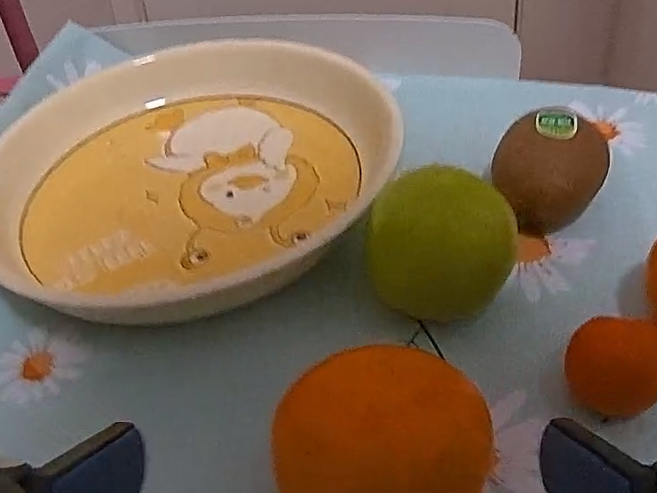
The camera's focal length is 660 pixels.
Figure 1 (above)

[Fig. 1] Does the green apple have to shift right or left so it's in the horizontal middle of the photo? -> left
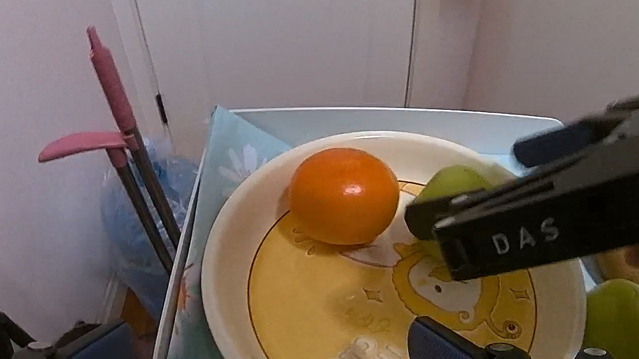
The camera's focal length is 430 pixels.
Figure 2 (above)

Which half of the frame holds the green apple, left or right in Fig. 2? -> right
